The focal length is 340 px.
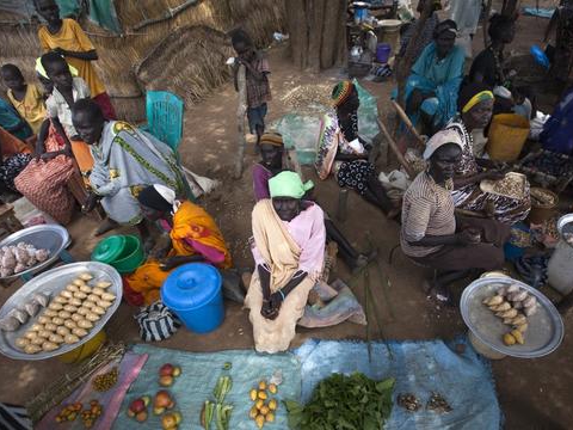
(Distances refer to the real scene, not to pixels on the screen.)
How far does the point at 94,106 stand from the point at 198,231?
67.4 inches

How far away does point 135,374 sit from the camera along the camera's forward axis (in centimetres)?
321

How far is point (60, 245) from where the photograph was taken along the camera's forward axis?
385cm

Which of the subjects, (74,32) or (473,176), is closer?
(473,176)

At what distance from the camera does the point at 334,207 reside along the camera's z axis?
498 centimetres

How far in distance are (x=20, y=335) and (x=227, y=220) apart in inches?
101

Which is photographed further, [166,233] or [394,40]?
[394,40]

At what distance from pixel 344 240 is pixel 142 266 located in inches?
87.2

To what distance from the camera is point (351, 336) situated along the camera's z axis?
3392 mm

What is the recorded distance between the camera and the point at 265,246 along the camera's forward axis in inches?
124

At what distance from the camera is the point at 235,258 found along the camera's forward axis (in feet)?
14.4

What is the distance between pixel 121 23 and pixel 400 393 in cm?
721

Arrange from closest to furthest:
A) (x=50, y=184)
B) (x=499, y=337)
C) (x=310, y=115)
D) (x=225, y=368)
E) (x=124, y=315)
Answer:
(x=499, y=337) → (x=225, y=368) → (x=124, y=315) → (x=50, y=184) → (x=310, y=115)

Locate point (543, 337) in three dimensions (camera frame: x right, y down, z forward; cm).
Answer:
(206, 98, 263)

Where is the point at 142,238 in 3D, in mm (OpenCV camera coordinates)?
(-1927, 314, 4675)

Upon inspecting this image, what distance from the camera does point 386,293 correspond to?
3.77m

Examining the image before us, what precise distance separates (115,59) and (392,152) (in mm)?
5396

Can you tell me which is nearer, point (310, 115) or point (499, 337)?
point (499, 337)

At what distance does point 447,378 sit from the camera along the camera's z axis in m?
2.96

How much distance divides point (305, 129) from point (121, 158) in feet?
11.8

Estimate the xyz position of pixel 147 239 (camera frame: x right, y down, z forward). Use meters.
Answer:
(-1.84, 0.33, 4.63)

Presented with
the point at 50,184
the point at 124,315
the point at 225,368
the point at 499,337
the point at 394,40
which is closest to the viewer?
the point at 499,337

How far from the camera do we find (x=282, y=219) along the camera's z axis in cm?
304
